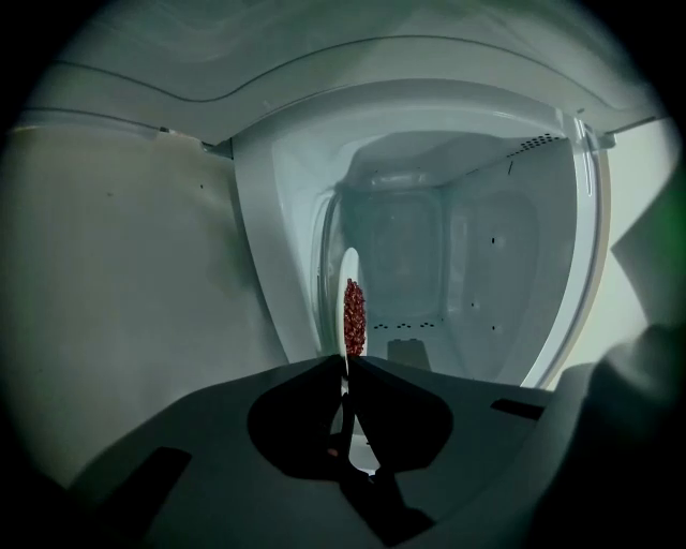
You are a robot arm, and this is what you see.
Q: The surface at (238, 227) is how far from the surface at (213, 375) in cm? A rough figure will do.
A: I'd say 9 cm.
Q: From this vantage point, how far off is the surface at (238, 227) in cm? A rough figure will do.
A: Its depth is about 9 cm.
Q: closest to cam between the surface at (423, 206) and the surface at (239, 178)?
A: I'd say the surface at (239, 178).
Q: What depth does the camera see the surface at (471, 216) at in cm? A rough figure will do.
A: The depth is 20 cm.
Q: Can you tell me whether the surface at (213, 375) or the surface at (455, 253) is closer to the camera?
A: The surface at (213, 375), by the look of it.
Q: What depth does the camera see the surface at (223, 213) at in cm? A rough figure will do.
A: Close to 8 cm.
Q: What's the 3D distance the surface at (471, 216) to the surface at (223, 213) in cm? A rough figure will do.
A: The distance is about 30 cm.
